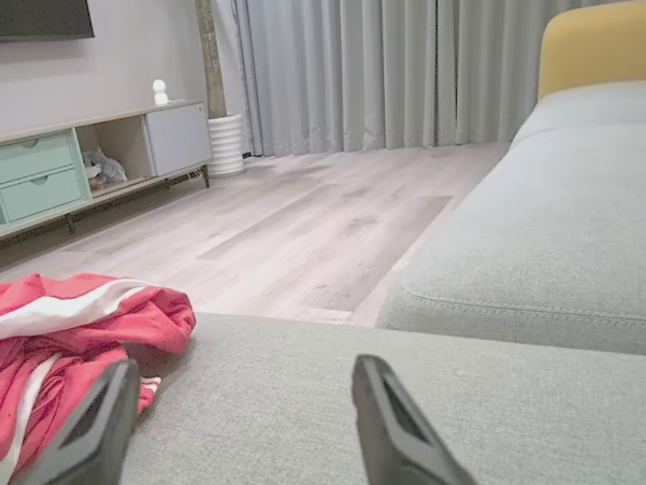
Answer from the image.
**More than 2m between the camera and the point at [102, 55]?**
yes

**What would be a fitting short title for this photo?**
Living room from the sofa

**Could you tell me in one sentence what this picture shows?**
Two gripper fingers reach over a grey sofa with a crumpled red and white garment on it, in a living room with a pale wood floor, a low cabinet and grey curtains.

**Distance of the TV cabinet near [2, 182] from the lens? Use metres.**
1.96m

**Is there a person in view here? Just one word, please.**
No

